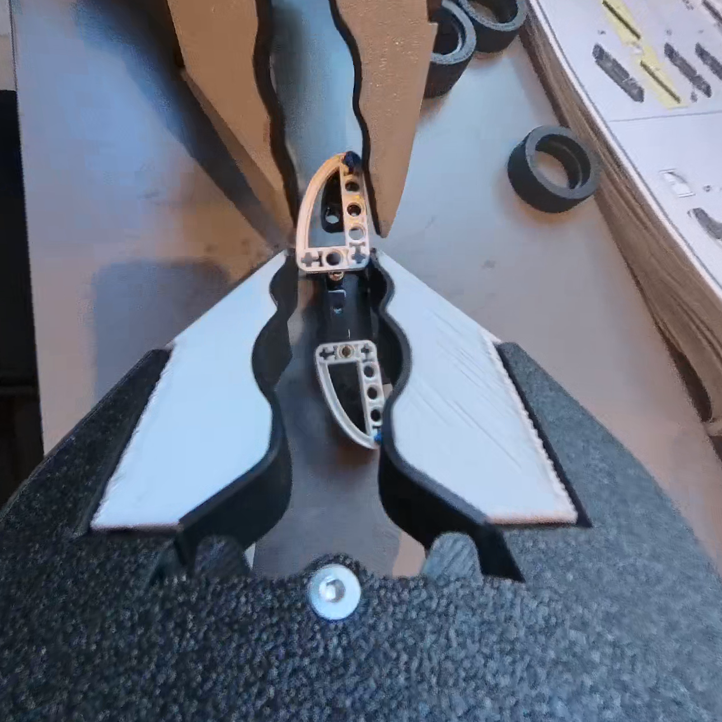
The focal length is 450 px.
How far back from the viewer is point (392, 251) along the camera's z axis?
0.639 ft

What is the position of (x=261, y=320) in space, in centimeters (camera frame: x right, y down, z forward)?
(-2.3, -1.0, 10.1)

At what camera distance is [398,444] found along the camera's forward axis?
7.7 cm

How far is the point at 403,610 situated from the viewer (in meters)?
0.05

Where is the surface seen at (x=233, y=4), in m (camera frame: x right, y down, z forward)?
(-0.035, -0.097, 0.109)

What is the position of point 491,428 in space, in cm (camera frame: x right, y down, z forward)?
(2.2, 1.0, 8.1)

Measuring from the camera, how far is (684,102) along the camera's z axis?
246mm

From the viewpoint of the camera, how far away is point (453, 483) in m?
0.07

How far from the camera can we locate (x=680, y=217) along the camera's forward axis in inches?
8.34

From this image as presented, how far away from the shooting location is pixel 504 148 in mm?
222

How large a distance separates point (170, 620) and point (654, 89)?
0.32 metres

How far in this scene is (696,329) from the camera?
0.21 metres

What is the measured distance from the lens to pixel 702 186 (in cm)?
22.5
